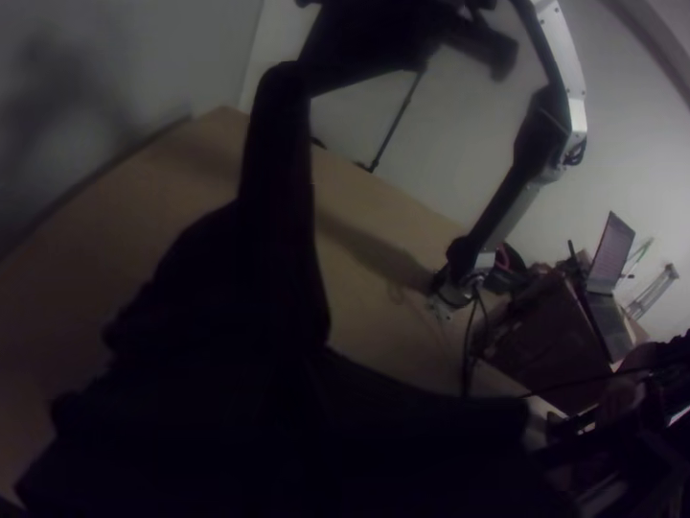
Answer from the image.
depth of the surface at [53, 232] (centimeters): 39
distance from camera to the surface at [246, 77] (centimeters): 103
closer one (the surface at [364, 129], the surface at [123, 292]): surface at [123, 292]
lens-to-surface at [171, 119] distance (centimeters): 77
